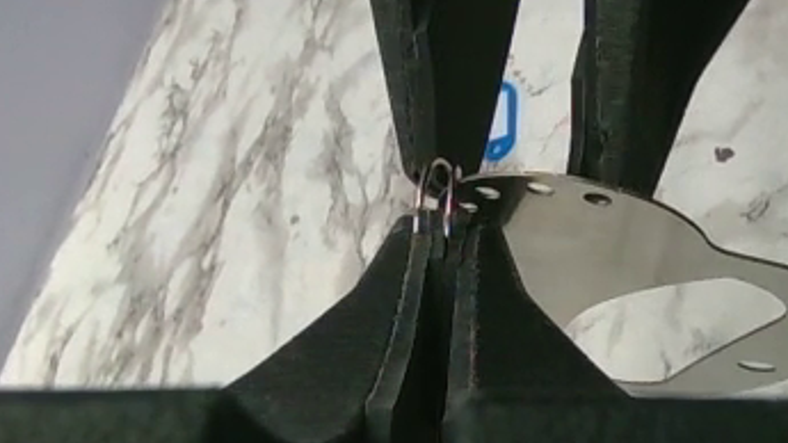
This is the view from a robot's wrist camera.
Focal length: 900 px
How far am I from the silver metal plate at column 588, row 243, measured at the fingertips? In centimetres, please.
2
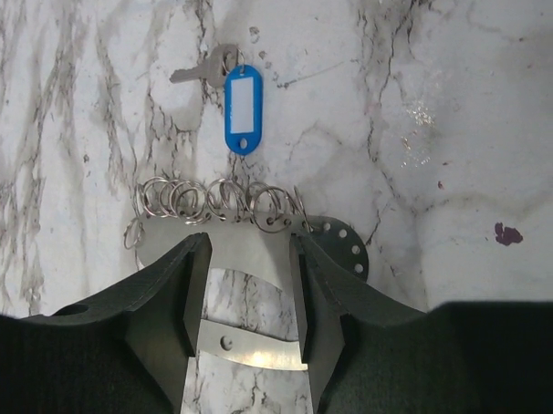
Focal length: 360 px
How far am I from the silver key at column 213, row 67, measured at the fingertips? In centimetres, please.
12
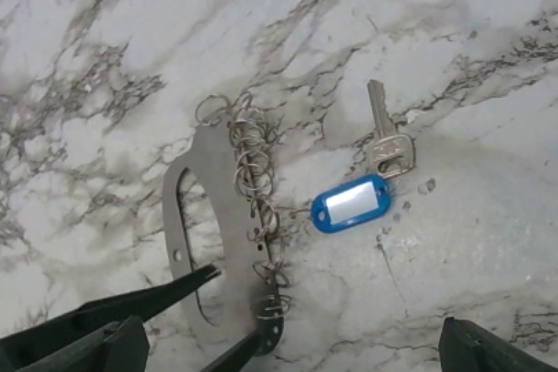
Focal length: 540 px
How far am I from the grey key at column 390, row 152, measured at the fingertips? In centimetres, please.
15
